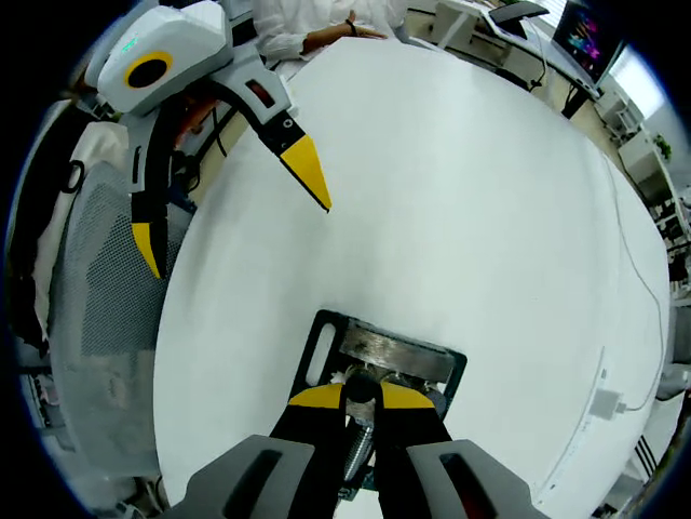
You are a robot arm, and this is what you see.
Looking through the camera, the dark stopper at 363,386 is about 11.8 cm away.
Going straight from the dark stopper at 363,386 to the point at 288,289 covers 11.1 cm.
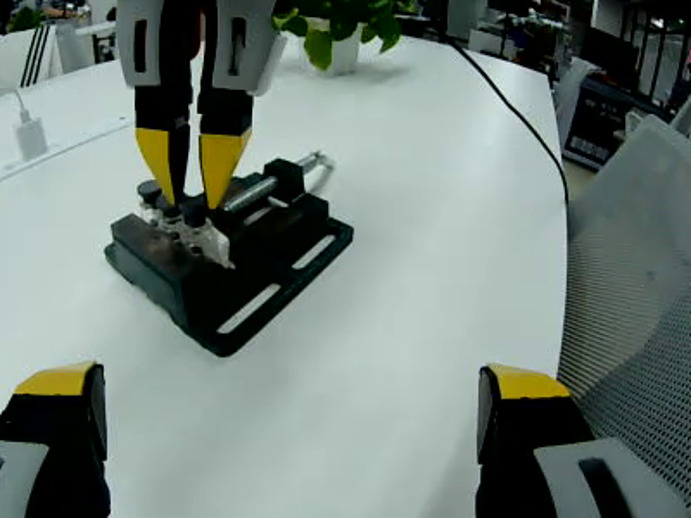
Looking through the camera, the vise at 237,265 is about 21.7 cm away.
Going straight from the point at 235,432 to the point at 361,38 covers 84.8 cm.
